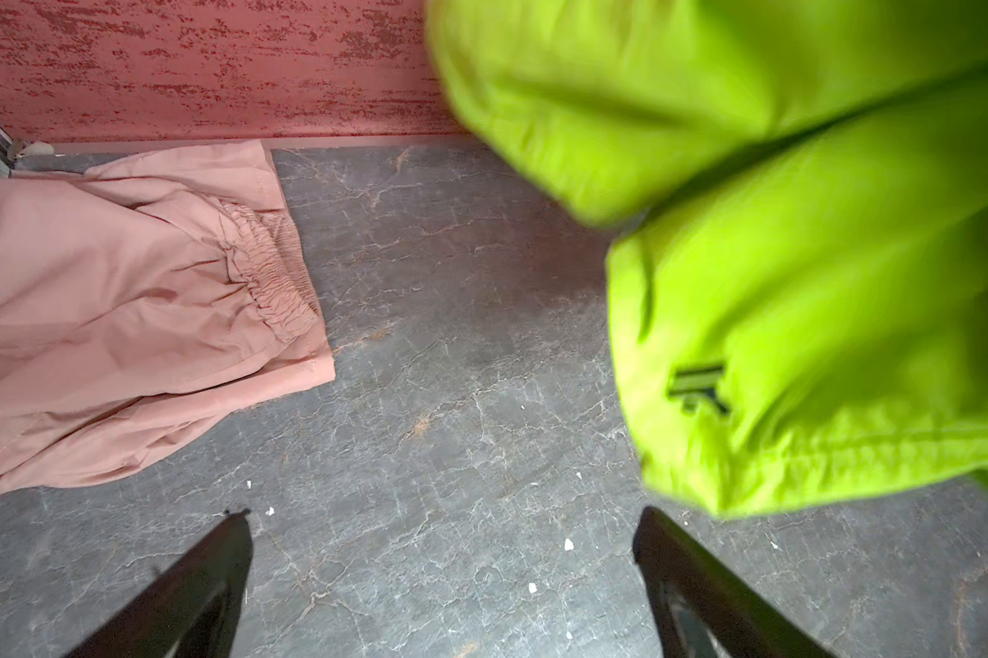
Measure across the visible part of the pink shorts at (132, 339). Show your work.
Physical span ≈ 29.9 cm
Endpoints: (104, 164), (153, 463)
Span in pixels = √((153 - 104)² + (463 - 164)²) = 303 px
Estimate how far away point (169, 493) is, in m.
0.328
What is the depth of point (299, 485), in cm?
34.5
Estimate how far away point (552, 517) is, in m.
0.366
